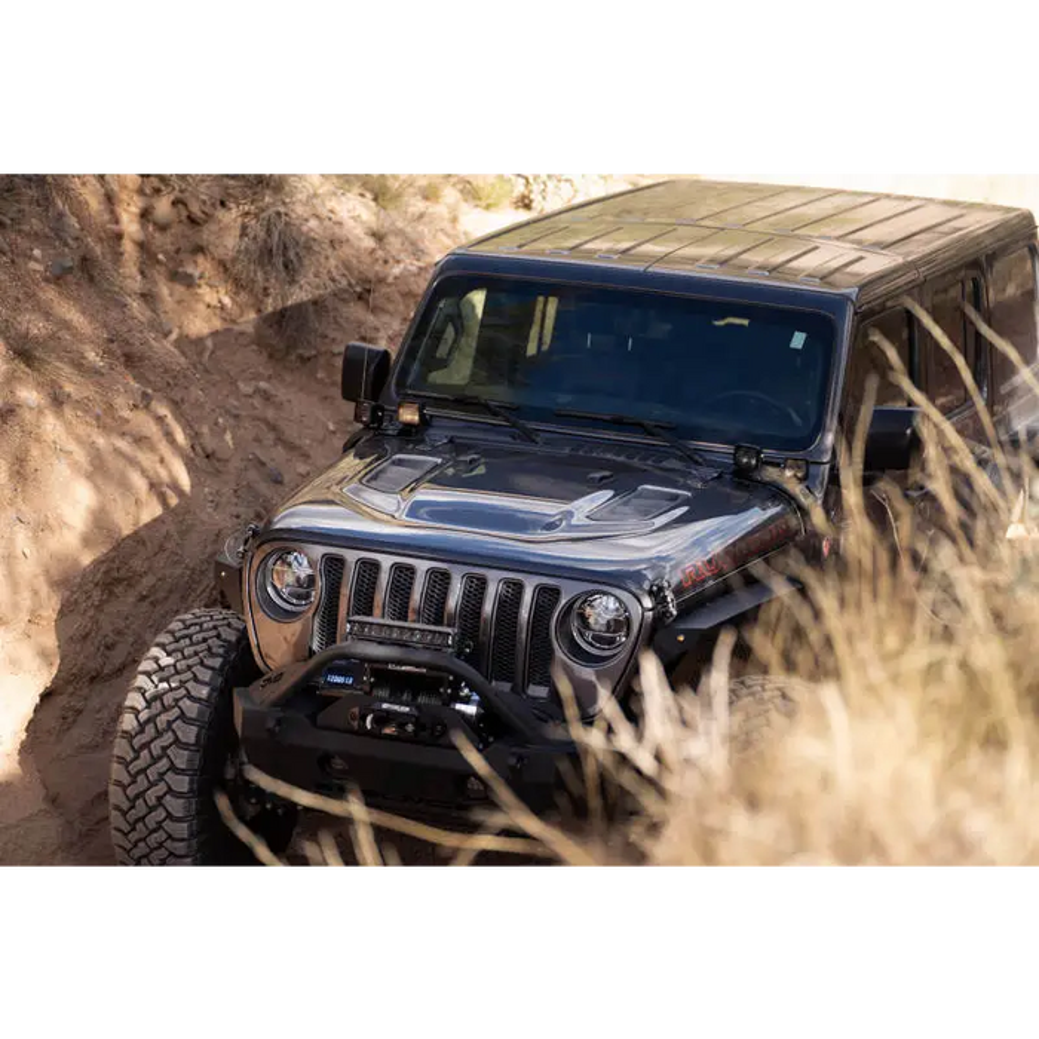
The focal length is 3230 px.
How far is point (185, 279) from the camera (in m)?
17.34
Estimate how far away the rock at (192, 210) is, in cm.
1781.2
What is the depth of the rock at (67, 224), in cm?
1553.1
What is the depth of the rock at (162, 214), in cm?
1746.9
